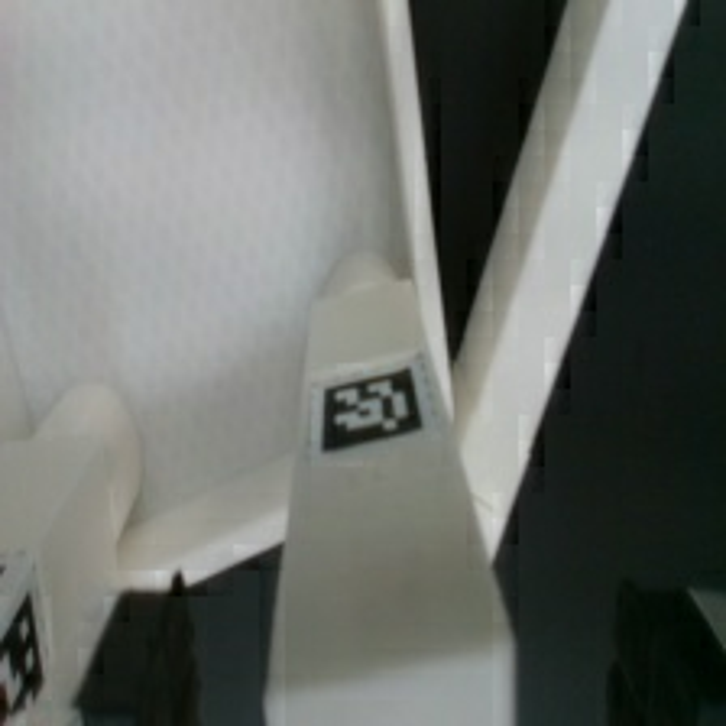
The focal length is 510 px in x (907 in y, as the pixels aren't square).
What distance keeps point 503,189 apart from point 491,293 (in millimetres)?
22

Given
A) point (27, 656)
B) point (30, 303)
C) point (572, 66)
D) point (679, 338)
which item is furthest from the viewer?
point (679, 338)

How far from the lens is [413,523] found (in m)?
0.083

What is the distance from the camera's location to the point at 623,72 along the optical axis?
0.493 feet

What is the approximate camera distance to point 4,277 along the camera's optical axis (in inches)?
6.99

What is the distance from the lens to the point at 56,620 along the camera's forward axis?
0.135m

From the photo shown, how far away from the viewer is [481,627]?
0.067 m

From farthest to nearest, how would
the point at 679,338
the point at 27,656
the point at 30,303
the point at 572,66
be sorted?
the point at 679,338, the point at 30,303, the point at 572,66, the point at 27,656

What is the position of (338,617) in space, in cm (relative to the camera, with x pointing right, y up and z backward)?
(-0.4, -2.1, -7.4)

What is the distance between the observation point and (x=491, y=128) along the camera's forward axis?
0.179 metres

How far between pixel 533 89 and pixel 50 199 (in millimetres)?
166

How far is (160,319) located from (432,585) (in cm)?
14.1

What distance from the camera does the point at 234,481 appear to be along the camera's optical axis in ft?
0.642

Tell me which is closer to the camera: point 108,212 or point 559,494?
point 108,212

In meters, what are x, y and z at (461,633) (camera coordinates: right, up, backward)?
(0.012, -0.020, -0.067)

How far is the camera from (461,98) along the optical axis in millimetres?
177

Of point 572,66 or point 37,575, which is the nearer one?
point 37,575

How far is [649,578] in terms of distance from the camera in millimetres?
220

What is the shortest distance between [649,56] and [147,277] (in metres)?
0.166

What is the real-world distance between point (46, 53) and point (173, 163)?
43mm

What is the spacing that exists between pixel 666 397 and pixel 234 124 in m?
0.175

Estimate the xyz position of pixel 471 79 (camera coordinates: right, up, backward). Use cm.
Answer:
(3.5, 5.4, -17.6)

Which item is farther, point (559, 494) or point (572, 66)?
point (559, 494)
